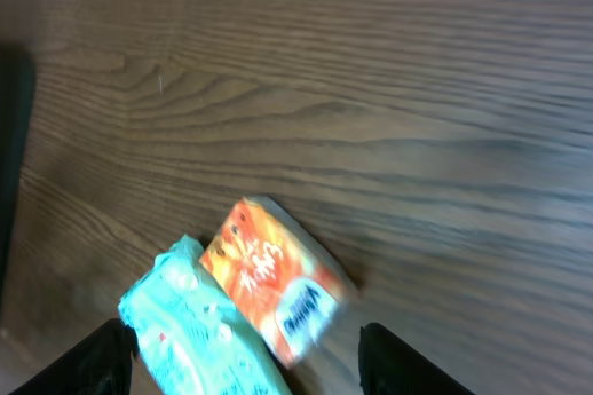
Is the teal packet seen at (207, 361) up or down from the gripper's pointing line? down
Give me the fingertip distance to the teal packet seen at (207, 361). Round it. 0.13m
